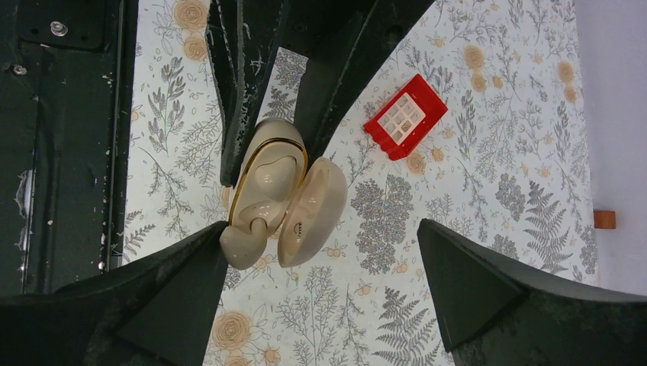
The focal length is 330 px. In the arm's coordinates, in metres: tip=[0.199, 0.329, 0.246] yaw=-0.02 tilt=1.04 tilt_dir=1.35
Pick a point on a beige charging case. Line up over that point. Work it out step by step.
Beige charging case: pixel (286, 196)
Going straight down, the gripper lands at: (324, 227)
Offset right in the picture ~ -0.021 m
Offset up in the picture ~ 0.012 m
Picture right, in the arm's axes = (cos(yaw), sin(yaw)) = (cos(-0.02), sin(-0.02)) = (1.000, -0.020)
Picture up, in the arm's axes = (-sin(yaw), cos(yaw)) = (0.020, 1.000)
Move = offset right * picture right + offset up * picture up = -0.021 * (1.000, -0.020) + 0.012 * (0.020, 1.000) = (-0.021, 0.012) m
Target = tip + move = (0.199, 0.329) + (-0.021, 0.012) = (0.178, 0.341) m
Distance to move = sqrt((-0.021)**2 + 0.012**2) = 0.024 m
Lined up already (within 0.02 m)? 0.024 >= 0.02, so no
